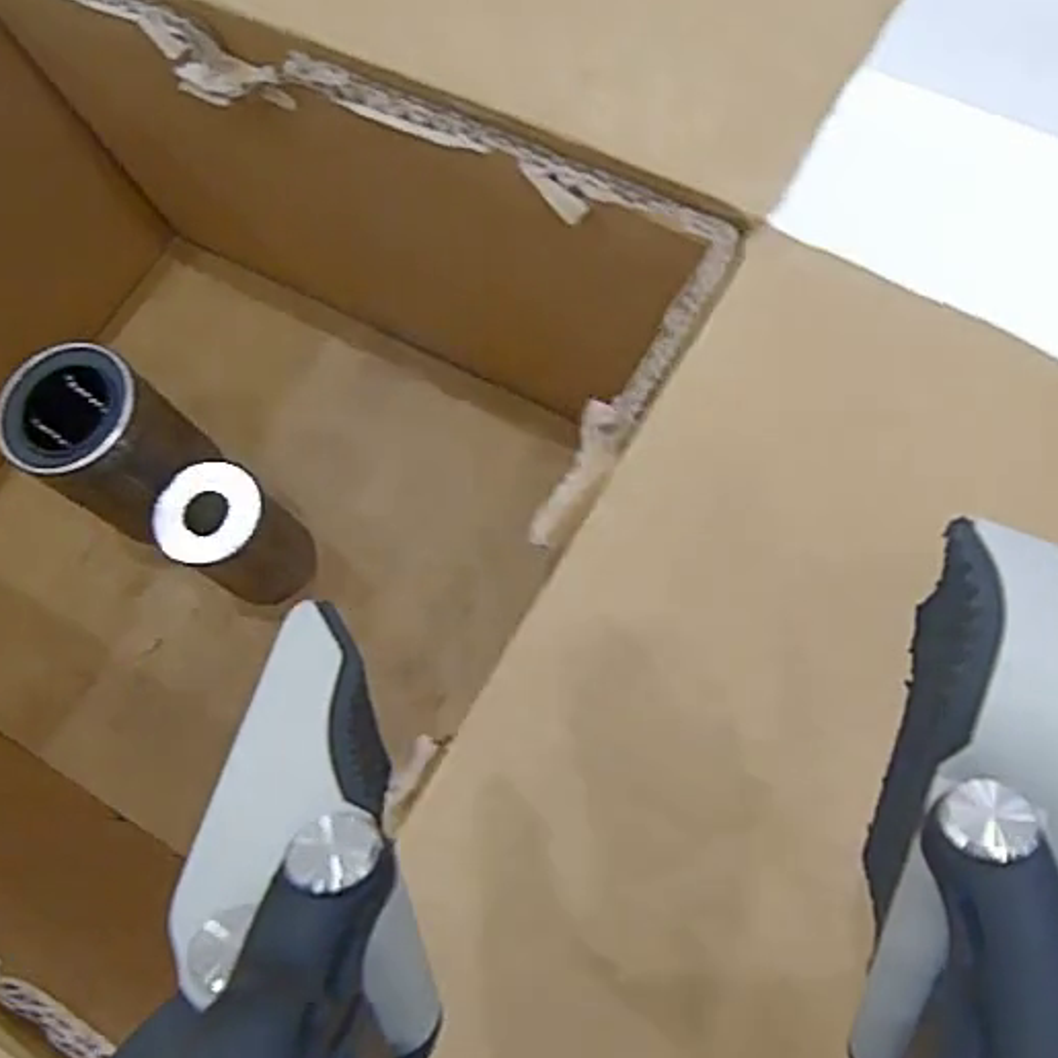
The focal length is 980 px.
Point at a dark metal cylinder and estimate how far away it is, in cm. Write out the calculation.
Position in the image: (79, 418)
Opposite edges: (127, 532), (191, 424)
Size in pixels = sqrt((191 - 127)^2 + (532 - 424)^2) = 126 px
True size ≈ 4.7 cm
Distance from the camera = focal length * true size / size in pixels = 980 * 4.7 / 126 = 36.6 cm
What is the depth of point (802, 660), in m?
0.197
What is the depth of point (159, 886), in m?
0.307
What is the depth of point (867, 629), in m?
0.198
